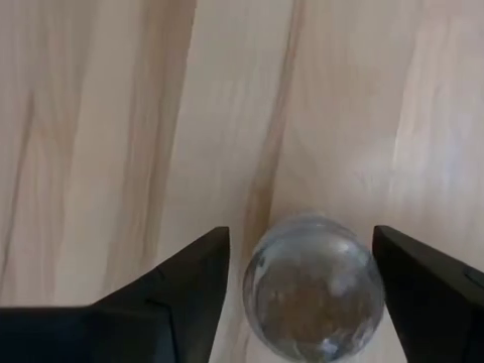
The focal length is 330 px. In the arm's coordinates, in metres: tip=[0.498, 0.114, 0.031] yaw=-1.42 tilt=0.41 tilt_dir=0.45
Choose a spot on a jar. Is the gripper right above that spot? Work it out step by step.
Jar: at (314, 287)
Where the gripper would land: (300, 238)
Gap right in the image ≈ 0.004 m
Gap up in the image ≈ -0.011 m
Image right, in the arm's axes = (cos(yaw), sin(yaw)) = (cos(-1.42), sin(-1.42)) = (0.150, -0.989)
Image up, in the arm's axes = (-sin(yaw), cos(yaw)) = (0.989, 0.150)
Move = gap right * image right + gap up * image up = 0.004 * (0.150, -0.989) + (-0.011) * (0.989, 0.150) = (-0.010, -0.006) m
New position = tip + move = (0.498, 0.114) + (-0.010, -0.006) = (0.488, 0.108) m
Distance to move = sqrt((-0.010)^2 + (-0.006)^2) = 0.012 m
Lined up (within 0.02 m)? 0.012 < 0.02, so yes
